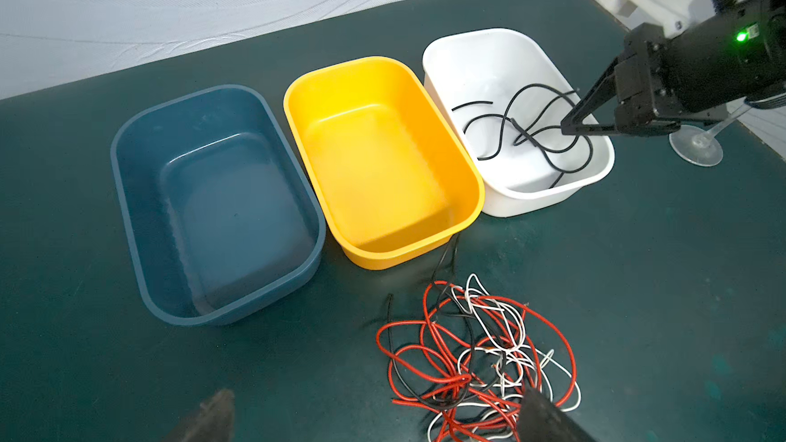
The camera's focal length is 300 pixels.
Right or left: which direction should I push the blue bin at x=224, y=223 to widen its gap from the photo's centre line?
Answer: Left.
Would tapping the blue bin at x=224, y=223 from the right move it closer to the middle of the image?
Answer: No.
